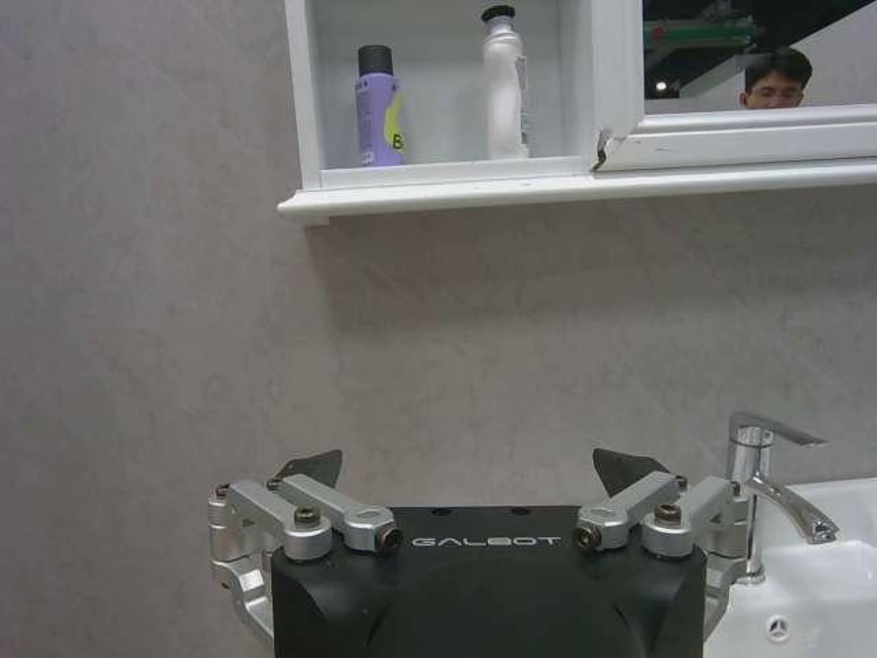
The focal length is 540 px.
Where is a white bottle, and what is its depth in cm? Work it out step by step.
Location: (504, 87)
Opposite edges: (487, 83), (523, 81)
Size in pixels = sqrt((523 - 487)^2 + (83 - 81)^2) = 36 px
Real size: about 3.5 cm
Distance = focal length * real size / size in pixels = 540 * 3.5 / 36 = 52.5 cm
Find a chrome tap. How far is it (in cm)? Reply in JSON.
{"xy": [762, 466], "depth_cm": 57.2}
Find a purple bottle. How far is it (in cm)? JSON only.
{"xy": [377, 108], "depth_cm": 51.3}
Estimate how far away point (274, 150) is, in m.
0.579
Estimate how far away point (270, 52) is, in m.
0.566
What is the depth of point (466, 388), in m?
0.628
